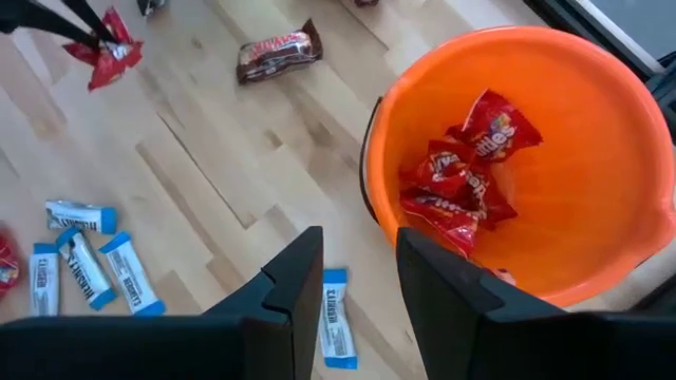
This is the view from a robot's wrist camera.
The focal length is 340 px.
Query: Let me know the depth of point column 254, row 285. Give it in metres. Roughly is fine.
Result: 0.07 m from the camera.
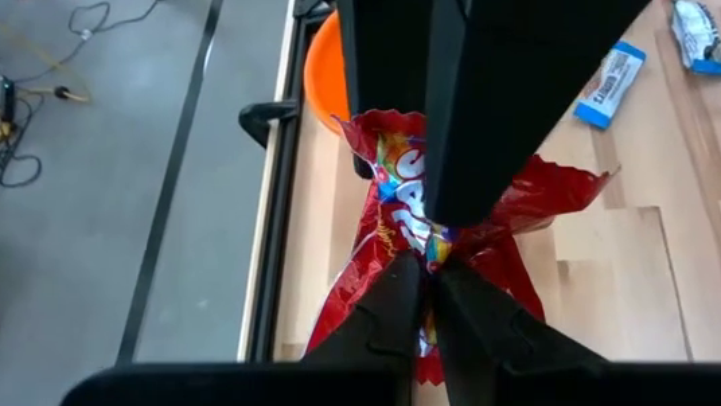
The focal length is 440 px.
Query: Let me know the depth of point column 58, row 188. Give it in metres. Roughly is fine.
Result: 2.05 m from the camera.
